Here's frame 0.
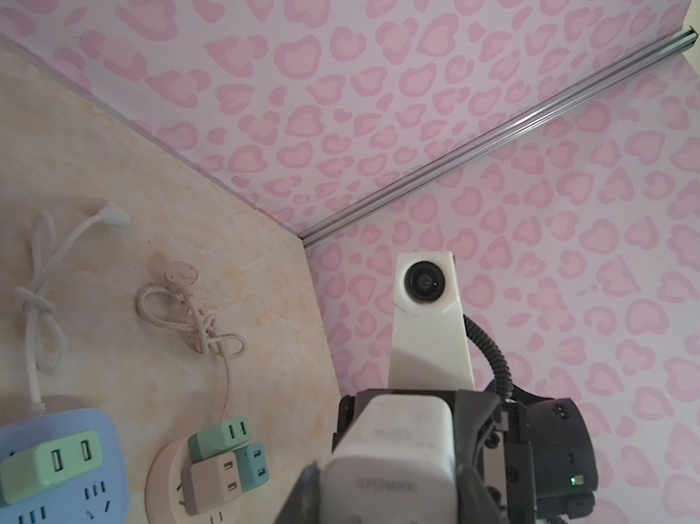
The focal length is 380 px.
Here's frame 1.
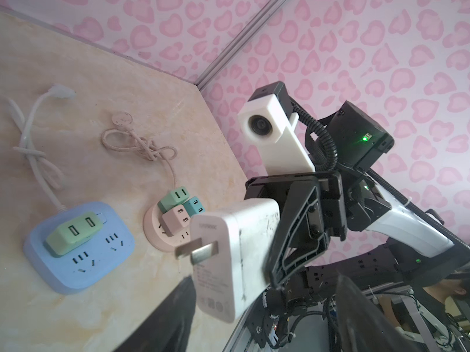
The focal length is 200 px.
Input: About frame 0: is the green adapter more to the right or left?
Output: left
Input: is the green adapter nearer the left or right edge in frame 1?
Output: left
